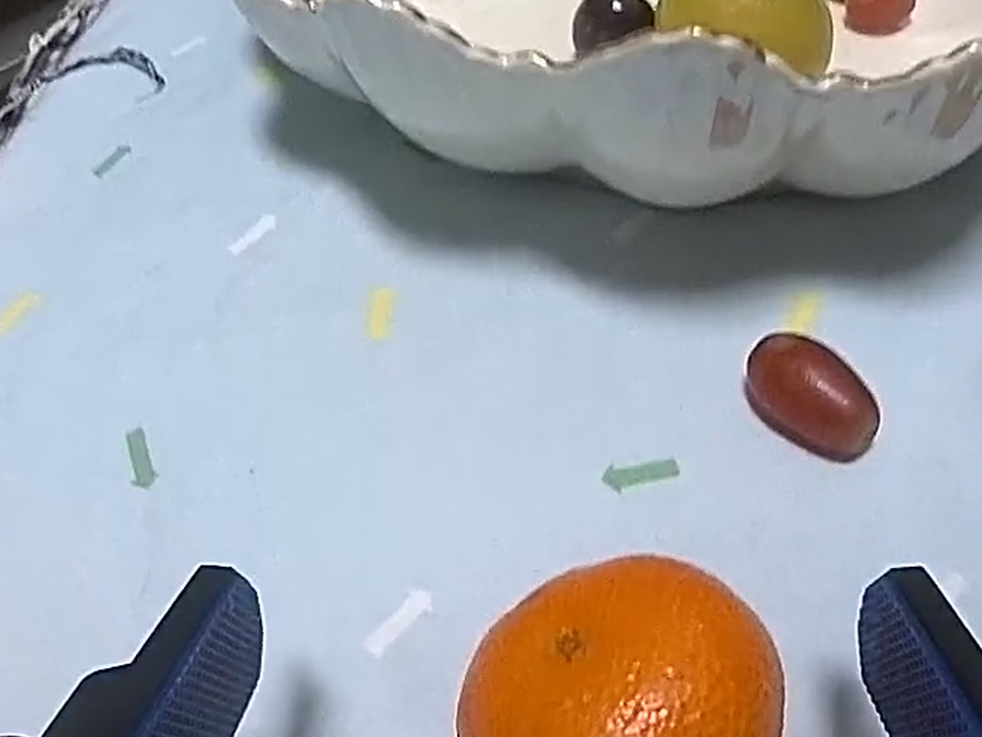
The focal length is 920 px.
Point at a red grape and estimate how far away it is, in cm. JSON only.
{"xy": [813, 395], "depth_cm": 17.3}
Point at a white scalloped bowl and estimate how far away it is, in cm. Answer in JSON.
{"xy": [884, 126], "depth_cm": 17.4}
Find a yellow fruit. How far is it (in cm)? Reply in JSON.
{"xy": [742, 2], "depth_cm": 21.6}
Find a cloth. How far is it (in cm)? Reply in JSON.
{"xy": [301, 365], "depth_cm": 19.4}
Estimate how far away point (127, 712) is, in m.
0.078
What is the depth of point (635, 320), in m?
0.203
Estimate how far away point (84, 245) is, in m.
0.222
